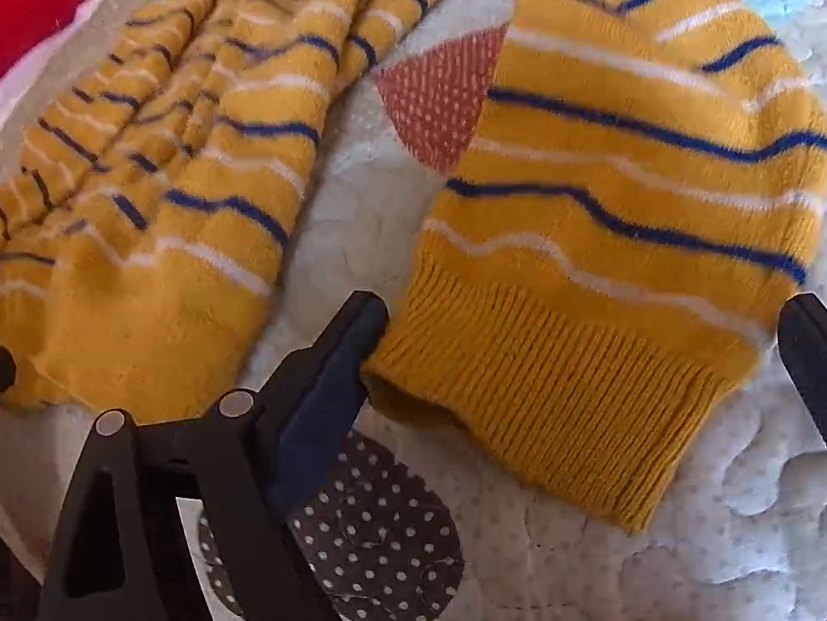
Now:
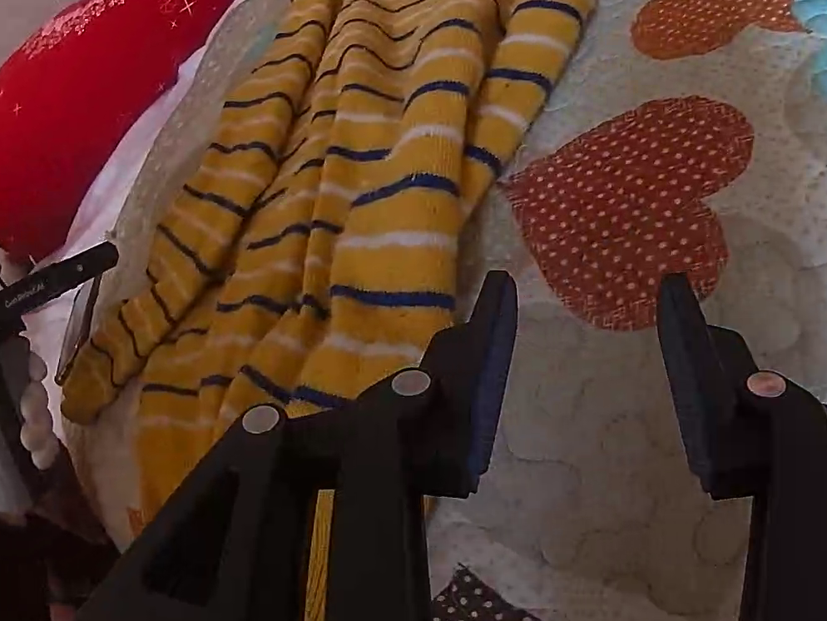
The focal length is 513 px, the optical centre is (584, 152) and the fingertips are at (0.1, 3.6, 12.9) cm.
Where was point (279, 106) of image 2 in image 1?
[182, 20]
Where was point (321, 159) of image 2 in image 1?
[214, 53]
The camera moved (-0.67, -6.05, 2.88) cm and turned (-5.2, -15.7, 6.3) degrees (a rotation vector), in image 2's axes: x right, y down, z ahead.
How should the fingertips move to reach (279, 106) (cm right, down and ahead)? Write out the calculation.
Match in image 1: (182, 20)
Lens distortion: too large to triangulate
Estimated depth ~ 29.5 cm
Right of the camera ~ -20.1 cm
Down from the camera ~ -3.0 cm
Offset = (right, down, depth) - fingertips = (-20.1, -3.0, 29.5) - (0.1, 3.6, 12.9) = (-20.2, -6.6, 16.6) cm
Between the fingers? no
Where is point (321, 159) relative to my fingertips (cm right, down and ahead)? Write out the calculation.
Match in image 1: (214, 53)
Lens distortion: too large to triangulate
Estimated depth ~ 23.7 cm
Right of the camera ~ -13.4 cm
Down from the camera ~ 0.3 cm
Offset = (right, down, depth) - fingertips = (-13.4, 0.3, 23.7) - (0.1, 3.6, 12.9) = (-13.5, -3.3, 10.8) cm
Between the fingers? no
